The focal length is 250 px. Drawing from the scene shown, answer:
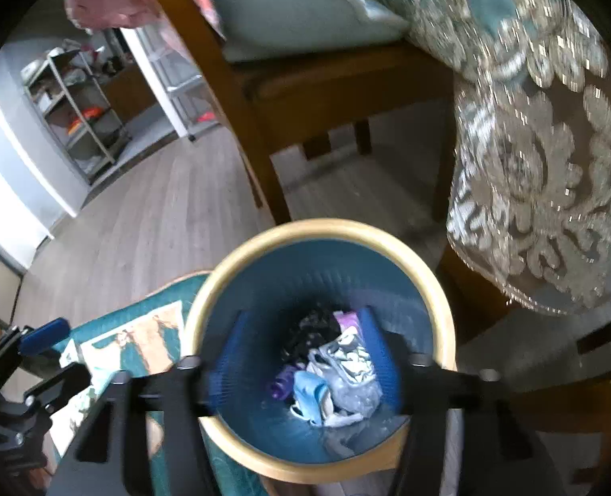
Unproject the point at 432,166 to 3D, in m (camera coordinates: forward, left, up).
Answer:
(0.646, -0.384, 0.247)

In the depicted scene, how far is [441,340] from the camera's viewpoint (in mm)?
170

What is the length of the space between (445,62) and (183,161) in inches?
46.37

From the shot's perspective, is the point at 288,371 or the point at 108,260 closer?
the point at 288,371

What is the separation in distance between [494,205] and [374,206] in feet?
1.644

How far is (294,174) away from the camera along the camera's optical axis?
0.753m

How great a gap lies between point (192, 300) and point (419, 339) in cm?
26.8

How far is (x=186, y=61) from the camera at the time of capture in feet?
3.047

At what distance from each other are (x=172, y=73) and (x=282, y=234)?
1348 millimetres

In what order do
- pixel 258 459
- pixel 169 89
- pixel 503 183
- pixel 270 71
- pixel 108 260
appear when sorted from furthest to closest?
pixel 169 89 > pixel 108 260 > pixel 270 71 > pixel 258 459 > pixel 503 183

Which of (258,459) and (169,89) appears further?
(169,89)

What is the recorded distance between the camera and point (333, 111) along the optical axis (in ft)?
0.776

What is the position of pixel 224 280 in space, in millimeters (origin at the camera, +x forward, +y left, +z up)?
(260, 89, -36)

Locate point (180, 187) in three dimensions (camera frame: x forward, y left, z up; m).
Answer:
(0.907, 0.517, 0.254)

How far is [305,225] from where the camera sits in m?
0.269

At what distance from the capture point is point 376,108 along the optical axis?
246 millimetres

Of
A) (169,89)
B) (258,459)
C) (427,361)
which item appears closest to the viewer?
(427,361)

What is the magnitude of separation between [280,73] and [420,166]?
59.6cm

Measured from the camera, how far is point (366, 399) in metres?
0.294

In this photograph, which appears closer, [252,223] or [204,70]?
[204,70]

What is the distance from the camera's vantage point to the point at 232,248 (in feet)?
2.096

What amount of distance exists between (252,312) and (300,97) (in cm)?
26.2

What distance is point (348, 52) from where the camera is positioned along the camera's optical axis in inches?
7.67
